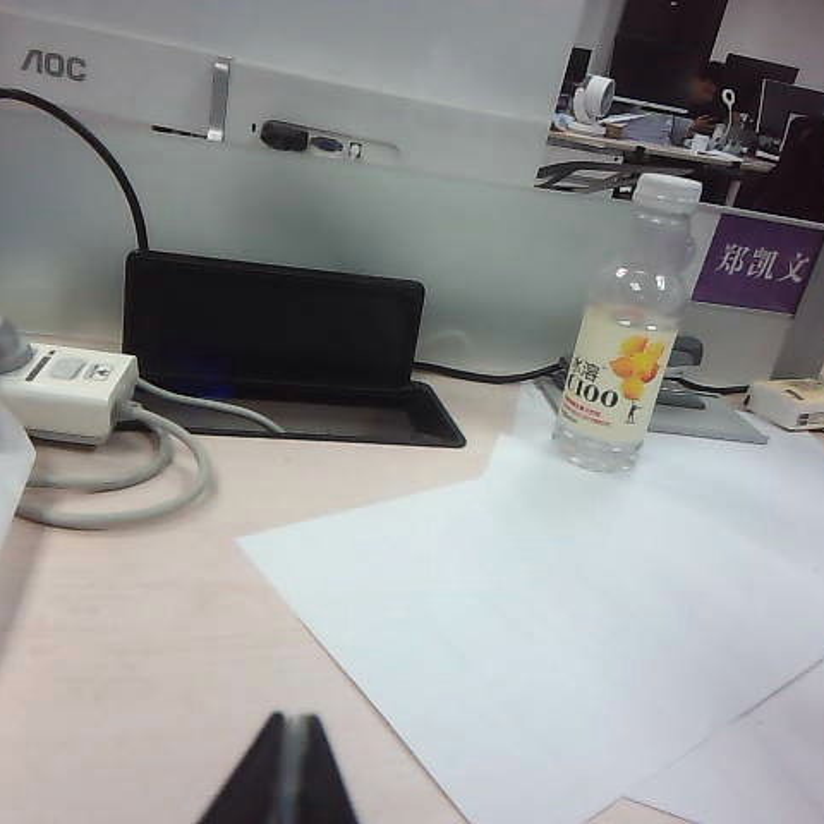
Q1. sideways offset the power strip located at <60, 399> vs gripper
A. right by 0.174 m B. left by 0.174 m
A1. B

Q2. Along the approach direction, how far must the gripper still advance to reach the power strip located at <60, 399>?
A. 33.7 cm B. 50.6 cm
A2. A

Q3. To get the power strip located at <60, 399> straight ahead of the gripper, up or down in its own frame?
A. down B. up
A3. A

